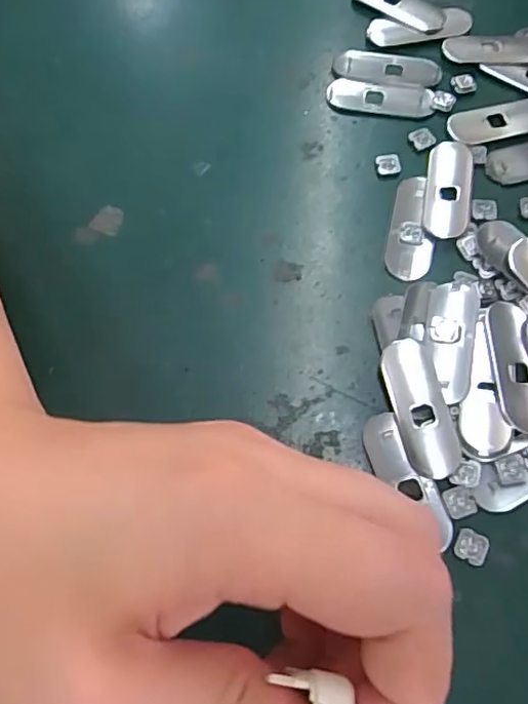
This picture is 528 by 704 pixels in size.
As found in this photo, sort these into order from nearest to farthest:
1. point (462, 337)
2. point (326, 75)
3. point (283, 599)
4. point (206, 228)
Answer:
point (283, 599) → point (462, 337) → point (206, 228) → point (326, 75)

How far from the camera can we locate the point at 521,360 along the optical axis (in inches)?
8.67

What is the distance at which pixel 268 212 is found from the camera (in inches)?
9.95

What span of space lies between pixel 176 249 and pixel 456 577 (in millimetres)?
164

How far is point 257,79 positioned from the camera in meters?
0.28

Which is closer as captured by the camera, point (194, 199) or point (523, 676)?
point (523, 676)

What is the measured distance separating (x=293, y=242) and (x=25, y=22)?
194mm

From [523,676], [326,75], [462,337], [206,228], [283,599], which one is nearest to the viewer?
[283,599]

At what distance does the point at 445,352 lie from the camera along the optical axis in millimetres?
222

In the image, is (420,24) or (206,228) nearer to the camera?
(206,228)

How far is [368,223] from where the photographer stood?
25.1 cm

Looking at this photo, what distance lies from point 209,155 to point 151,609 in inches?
8.36

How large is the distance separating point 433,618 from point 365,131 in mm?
221

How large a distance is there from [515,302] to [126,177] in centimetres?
17.4

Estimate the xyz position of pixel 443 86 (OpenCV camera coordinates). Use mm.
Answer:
(83, -123, 270)

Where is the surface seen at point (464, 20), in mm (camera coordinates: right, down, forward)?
(98, -162, 284)

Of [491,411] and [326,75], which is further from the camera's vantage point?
[326,75]

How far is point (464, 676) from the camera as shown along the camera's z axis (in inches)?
7.44

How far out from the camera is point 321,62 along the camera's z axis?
280 mm

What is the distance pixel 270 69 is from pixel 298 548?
250 mm

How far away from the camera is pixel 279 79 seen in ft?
0.92

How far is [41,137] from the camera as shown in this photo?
0.27 meters

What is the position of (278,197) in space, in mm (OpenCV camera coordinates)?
(6, -68, 255)
